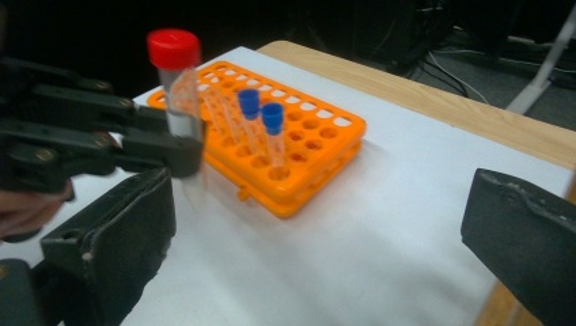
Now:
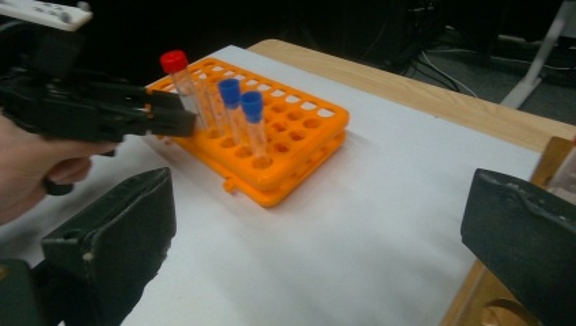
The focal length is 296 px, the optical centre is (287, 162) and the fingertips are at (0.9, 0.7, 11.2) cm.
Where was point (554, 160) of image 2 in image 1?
out of view
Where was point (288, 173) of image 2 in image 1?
[306, 184]
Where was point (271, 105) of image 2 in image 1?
[286, 112]
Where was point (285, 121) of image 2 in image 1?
[301, 130]
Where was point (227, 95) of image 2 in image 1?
[247, 106]
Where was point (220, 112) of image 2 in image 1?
[236, 118]
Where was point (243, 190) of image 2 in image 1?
[259, 201]
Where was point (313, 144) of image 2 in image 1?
[330, 155]
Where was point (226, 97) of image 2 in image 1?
[245, 108]
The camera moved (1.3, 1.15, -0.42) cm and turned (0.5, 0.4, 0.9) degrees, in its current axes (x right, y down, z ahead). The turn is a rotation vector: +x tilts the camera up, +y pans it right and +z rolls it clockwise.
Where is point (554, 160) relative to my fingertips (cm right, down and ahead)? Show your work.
Same point in image 1: out of view, so can't triangulate
Estimated depth ≈ 17.2 cm
Right of the camera ≈ 15.7 cm
Down from the camera ≈ -0.1 cm
Offset = (right, down, depth) − fingertips = (15.7, -0.1, 17.2) − (0.9, 0.7, 11.2) = (14.8, -0.8, 6.0) cm
Between the fingers? no
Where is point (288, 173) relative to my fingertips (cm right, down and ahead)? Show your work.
Same point in image 1: (306, 184)
Lens distortion: small
Without the rotation = (306, 184) rotated by (-0.5, -0.4, -0.9) degrees = (304, 186)
Shift in x = 304 − 288 = 16 px
Pixels from centre = 304 − 287 = 17 px
Depth = (focal length × move right − pixels from centre × move ahead) ÷ shift = (296 × 1.3 − 17 × (-0.42)) ÷ 16 = (384.8 − (-7.14)) ÷ 16 = 391.94 ÷ 16 = 24.5 cm
Right of the camera = (x − centre x) × depth ÷ focal length = (288 − 287) × 24.5 ÷ 296 = 0.1 cm
Down from the camera = (y − centre y) × depth ÷ focal length = (173 − 162) × 24.5 ÷ 296 = 0.9 cm
Offset = (right, down, depth) − fingertips = (0.1, 0.9, 24.5) − (0.9, 0.7, 11.2) = (-0.8, 0.2, 13.3) cm
Between the fingers? no
